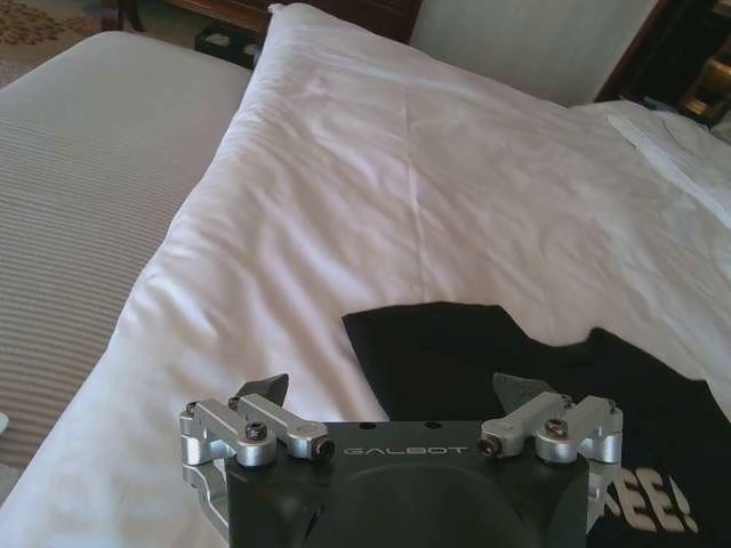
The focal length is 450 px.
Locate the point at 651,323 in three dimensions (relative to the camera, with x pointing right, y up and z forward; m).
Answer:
(0.421, -0.066, 0.662)

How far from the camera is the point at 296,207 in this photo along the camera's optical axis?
59.8cm

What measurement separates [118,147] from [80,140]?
2.53 inches

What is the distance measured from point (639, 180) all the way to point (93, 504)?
48.17 inches

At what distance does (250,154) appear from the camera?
2.185 ft

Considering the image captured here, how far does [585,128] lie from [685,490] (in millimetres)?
1193

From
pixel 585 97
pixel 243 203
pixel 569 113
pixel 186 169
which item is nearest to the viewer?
pixel 243 203

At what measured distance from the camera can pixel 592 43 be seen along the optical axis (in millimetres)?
3147

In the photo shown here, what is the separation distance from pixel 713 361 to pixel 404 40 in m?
2.586

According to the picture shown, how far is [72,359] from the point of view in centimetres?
53.3

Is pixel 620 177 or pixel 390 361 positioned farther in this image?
pixel 620 177

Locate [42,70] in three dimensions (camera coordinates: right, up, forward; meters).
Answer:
(-0.728, 0.468, 1.003)

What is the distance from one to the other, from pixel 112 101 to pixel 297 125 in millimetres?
484

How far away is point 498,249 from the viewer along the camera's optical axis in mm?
672

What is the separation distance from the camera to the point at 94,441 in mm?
321

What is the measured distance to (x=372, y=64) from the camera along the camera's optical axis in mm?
1118

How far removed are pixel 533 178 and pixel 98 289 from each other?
79.9cm

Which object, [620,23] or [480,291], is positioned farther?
[620,23]

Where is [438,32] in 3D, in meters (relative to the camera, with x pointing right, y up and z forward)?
(0.489, 1.711, 3.106)

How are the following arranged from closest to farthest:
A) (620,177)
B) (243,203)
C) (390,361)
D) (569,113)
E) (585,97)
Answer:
(390,361)
(243,203)
(620,177)
(569,113)
(585,97)

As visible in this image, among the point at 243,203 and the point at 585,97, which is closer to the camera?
the point at 243,203

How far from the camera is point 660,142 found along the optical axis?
4.481 ft

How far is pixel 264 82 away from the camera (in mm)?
914
